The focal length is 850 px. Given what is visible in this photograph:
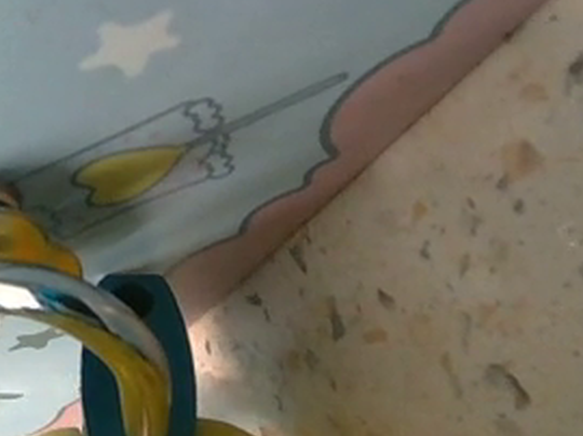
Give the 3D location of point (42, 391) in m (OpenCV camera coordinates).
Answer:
(-0.038, 0.027, 0.128)

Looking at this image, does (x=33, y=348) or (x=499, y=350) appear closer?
(x=499, y=350)

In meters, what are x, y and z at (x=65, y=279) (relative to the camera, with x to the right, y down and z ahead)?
(-0.019, 0.005, 0.069)

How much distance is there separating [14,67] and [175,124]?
17mm

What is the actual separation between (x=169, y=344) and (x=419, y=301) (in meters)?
0.025

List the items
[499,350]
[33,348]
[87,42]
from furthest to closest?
[33,348]
[499,350]
[87,42]

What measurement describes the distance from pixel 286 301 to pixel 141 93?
4.3 centimetres

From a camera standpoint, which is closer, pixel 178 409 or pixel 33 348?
pixel 178 409

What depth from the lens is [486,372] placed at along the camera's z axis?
3.14 inches

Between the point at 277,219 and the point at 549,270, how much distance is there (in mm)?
30

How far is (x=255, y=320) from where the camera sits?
0.106m

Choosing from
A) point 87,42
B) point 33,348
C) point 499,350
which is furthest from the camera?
point 33,348

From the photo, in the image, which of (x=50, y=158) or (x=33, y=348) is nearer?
(x=50, y=158)

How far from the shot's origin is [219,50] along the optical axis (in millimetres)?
64

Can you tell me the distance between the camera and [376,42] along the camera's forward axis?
0.070 meters

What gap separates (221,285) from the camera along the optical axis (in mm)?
107

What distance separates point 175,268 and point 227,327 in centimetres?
1.7

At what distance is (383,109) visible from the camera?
3.16 inches

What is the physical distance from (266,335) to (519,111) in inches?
1.70

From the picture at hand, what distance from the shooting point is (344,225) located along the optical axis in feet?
0.306

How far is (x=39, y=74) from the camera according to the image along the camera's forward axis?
58 millimetres

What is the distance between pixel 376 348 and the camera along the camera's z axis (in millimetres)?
90

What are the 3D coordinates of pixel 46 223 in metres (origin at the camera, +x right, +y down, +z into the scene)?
(-0.023, 0.001, 0.077)
